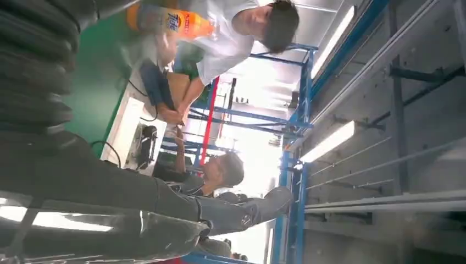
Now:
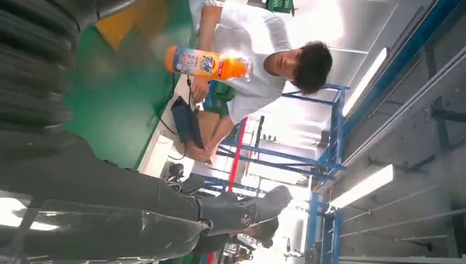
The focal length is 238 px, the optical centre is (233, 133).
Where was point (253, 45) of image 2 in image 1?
[219, 2]
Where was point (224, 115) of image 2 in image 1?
[194, 76]
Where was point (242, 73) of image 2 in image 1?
[208, 31]
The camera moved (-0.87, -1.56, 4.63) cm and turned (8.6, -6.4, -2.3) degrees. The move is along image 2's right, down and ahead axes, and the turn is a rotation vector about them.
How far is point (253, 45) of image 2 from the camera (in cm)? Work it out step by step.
Same point in image 1: (219, 2)
Lens distortion: small
Corrected for the turn = (219, 2) rotated by (-8.6, 6.4, 2.3) degrees = (250, 45)
Shift in x = 250 − 253 = -3 px, too small to triangulate
Depth by eye ≈ 107.5 cm
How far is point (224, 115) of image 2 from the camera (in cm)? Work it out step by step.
Same point in image 1: (194, 76)
Lens distortion: small
Corrected for the turn = (194, 76) rotated by (-8.6, 6.4, 2.3) degrees = (223, 112)
Shift in y = 112 − 115 = -3 px, too small to triangulate
Depth by eye ≈ 124.2 cm
